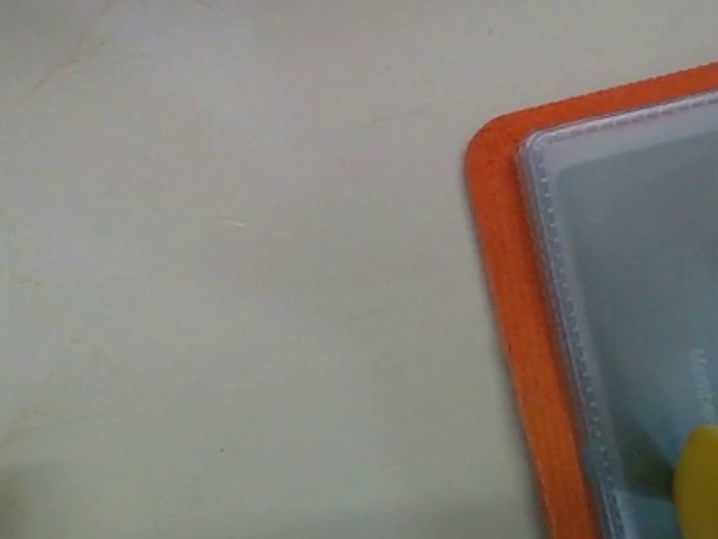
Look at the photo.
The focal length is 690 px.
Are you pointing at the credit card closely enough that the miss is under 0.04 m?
No.
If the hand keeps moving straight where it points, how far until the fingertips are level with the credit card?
0.020 m.
